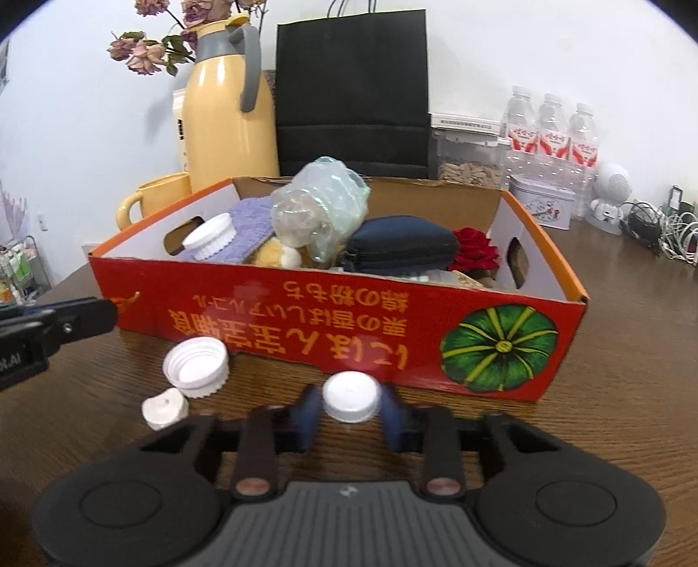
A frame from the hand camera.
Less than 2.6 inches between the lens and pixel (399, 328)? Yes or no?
No.
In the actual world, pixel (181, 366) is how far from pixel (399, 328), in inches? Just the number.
5.0
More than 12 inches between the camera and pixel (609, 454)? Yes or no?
No.
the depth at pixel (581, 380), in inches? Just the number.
6.8
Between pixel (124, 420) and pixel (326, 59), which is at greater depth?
pixel (326, 59)
